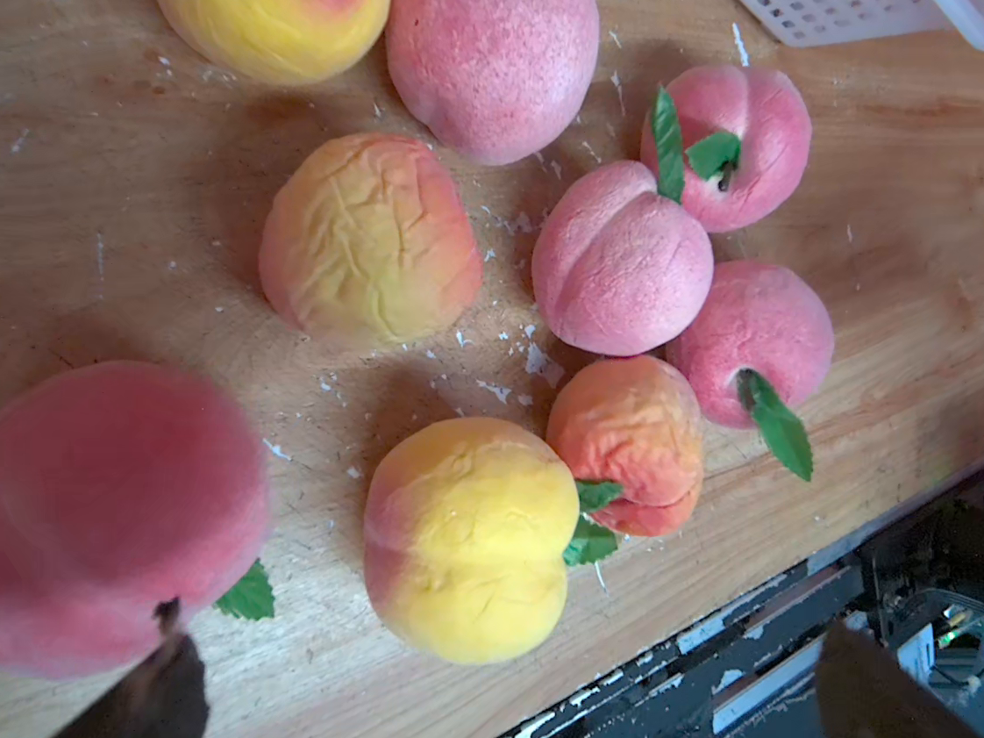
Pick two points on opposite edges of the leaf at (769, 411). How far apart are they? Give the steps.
Physical size: about 5.4 cm
Edge pixels: (741, 369), (811, 474)
Apparent size = sqrt((811 - 741)^2 + (474 - 369)^2) = 126 px
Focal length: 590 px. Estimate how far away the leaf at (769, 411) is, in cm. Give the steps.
Depth = focal length * physical size / apparent size = 590 * 5.4 / 126 = 25.3 cm
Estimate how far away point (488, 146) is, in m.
0.219
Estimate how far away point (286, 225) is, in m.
0.181
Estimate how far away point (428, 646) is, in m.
0.188
